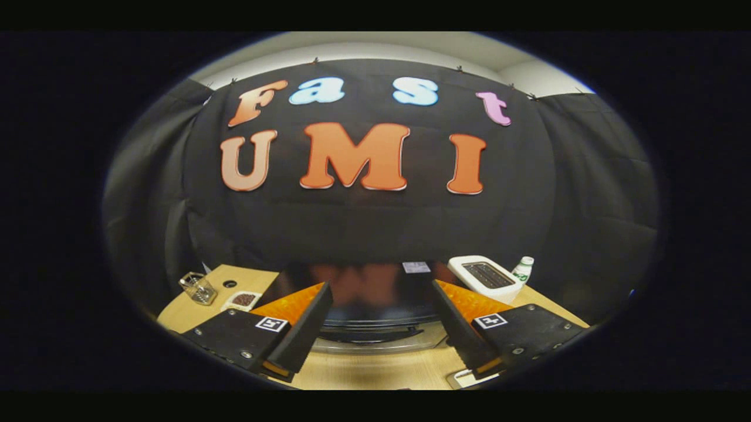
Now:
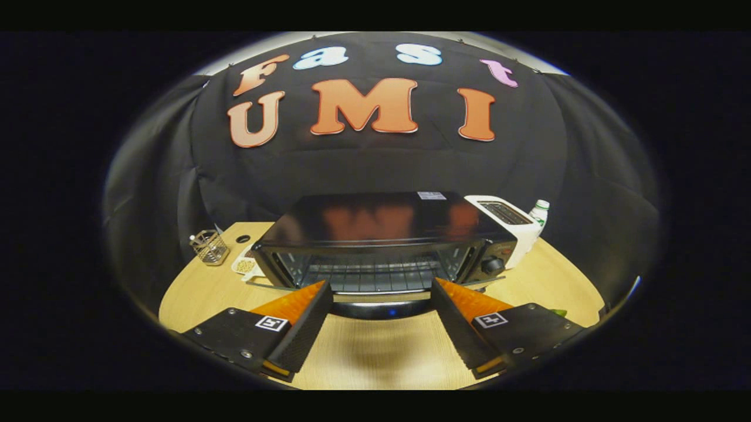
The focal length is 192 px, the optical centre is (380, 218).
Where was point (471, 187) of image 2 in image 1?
[456, 246]
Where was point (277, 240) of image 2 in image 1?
hidden
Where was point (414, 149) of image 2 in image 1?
[401, 207]
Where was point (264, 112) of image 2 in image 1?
[255, 154]
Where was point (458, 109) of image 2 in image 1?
[448, 159]
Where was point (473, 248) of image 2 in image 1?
hidden
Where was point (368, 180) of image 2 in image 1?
[354, 236]
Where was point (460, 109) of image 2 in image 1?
[450, 160]
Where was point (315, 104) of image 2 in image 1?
[307, 151]
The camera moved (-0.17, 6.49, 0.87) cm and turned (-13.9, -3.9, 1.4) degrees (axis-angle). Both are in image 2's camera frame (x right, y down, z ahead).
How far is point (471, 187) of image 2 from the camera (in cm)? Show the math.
Same point in image 1: (456, 246)
Lens distortion: too large to triangulate
Estimated depth: about 67.7 cm
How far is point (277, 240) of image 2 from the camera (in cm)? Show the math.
Same point in image 1: hidden, so can't triangulate
Estimated depth: about 22.9 cm
